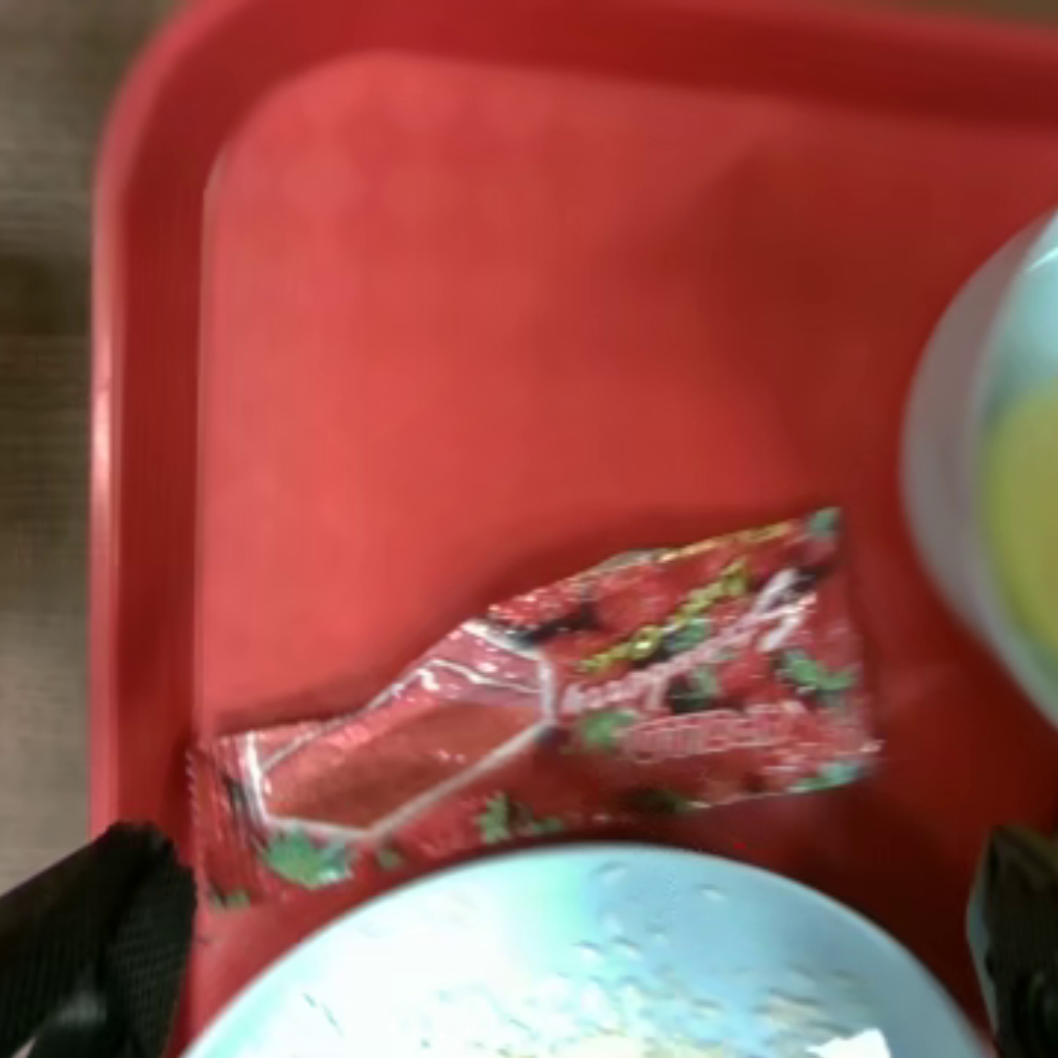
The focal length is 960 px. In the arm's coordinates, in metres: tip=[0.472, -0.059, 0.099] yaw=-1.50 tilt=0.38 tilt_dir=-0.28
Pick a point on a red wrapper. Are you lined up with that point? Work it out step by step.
Red wrapper: pixel (649, 691)
Spot straight below the gripper: (507, 649)
Gap right in the image ≈ 0.030 m
Gap up in the image ≈ -0.009 m
Image right, in the arm's axes = (cos(yaw), sin(yaw)) = (cos(-1.50), sin(-1.50)) = (0.071, -0.997)
Image up, in the arm's axes = (-sin(yaw), cos(yaw)) = (0.997, 0.071)
Move = gap right × image right + gap up × image up = 0.030 × (0.071, -0.997) + (-0.009) × (0.997, 0.071) = (-0.007, -0.031) m
New position = tip + move = (0.472, -0.059) + (-0.007, -0.031) = (0.465, -0.090) m
Distance to move = √((-0.007)² + (-0.031)²) = 0.032 m
Lined up (within 0.02 m)? 0.032 ≥ 0.02, so no
